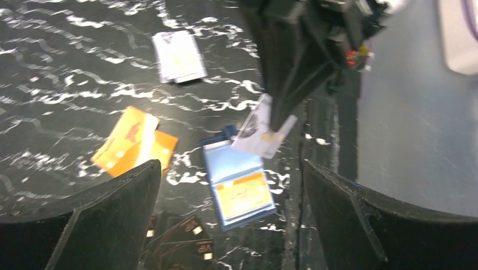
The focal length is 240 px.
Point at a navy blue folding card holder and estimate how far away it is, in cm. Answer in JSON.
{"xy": [234, 167], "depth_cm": 41.5}
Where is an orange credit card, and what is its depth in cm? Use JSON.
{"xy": [244, 195], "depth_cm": 41.3}
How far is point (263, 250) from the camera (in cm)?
41.4
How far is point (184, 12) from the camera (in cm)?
46.8
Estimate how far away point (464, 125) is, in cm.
60.3
